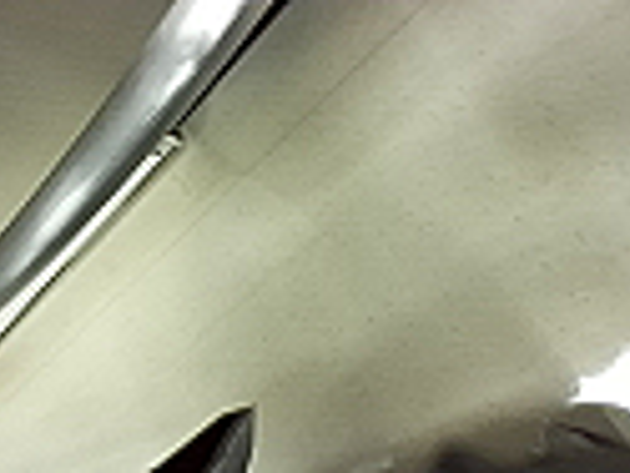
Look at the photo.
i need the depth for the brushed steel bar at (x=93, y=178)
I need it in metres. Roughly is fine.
About 0.66 m
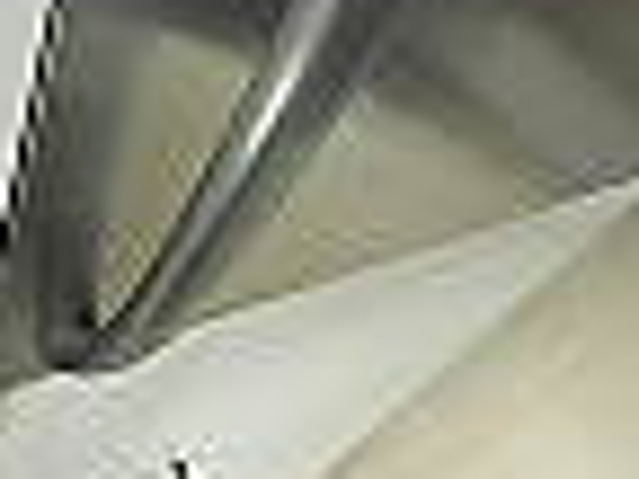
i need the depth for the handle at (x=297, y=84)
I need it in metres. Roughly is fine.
About 0.20 m
